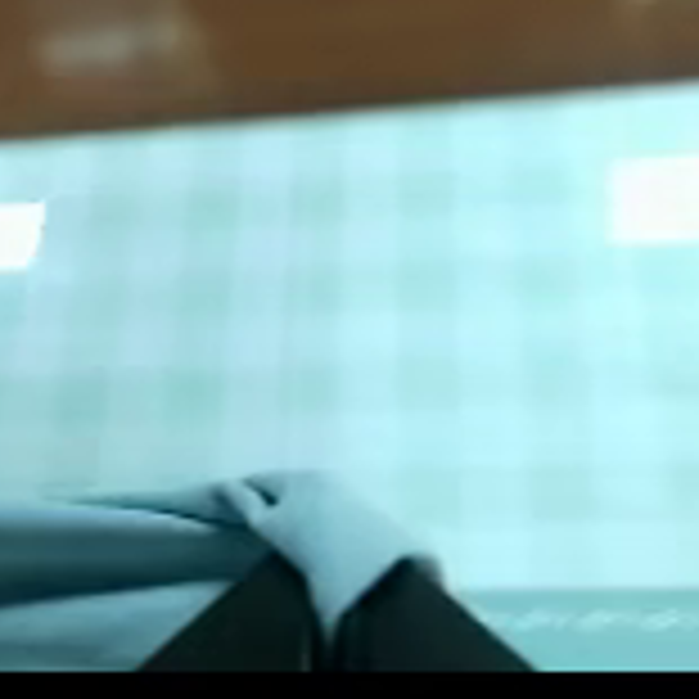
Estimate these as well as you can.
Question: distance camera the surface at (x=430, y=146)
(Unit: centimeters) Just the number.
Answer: 77.2

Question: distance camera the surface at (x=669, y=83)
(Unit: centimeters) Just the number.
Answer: 76.6

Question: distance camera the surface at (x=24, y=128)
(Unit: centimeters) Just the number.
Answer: 83.3

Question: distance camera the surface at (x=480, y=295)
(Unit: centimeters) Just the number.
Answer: 70.9

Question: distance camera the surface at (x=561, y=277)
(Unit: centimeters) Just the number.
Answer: 70.8

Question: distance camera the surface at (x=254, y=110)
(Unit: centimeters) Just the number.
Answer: 80.9

